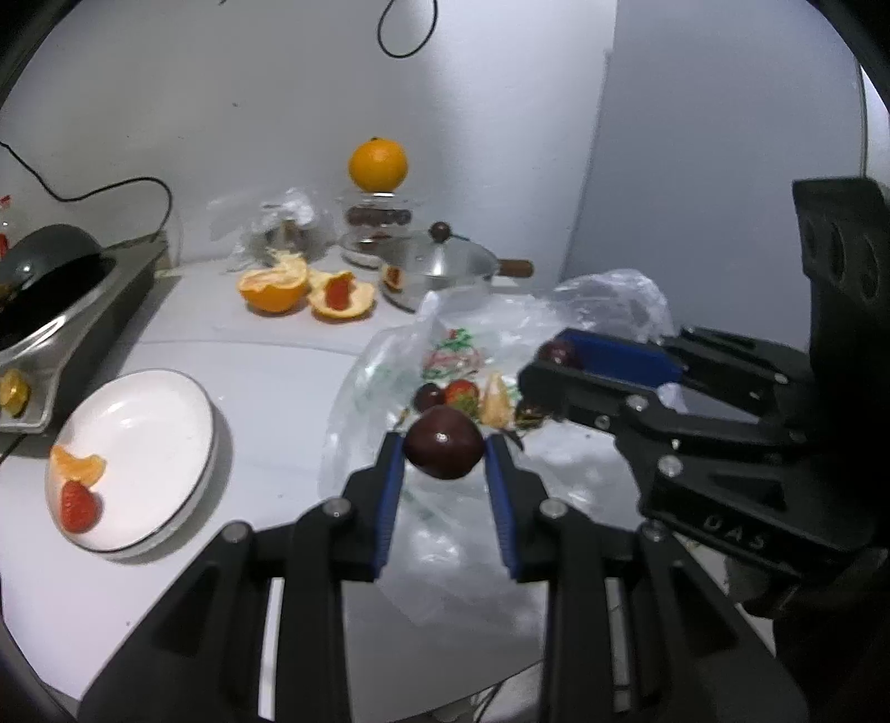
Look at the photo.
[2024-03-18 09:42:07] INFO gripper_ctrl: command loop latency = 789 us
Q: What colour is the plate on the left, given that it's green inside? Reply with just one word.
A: White
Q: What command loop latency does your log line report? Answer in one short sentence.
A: The log reports a command loop latency of 789 us.
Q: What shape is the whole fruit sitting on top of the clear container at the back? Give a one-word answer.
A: Round
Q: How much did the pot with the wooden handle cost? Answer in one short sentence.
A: I can't tell the pot's cost from the photo.
Q: Set the gripper width for the dark red cherry at pixel column 444, row 449: how wide is it? Tell me briefly.
A: Roughly 26 mm.
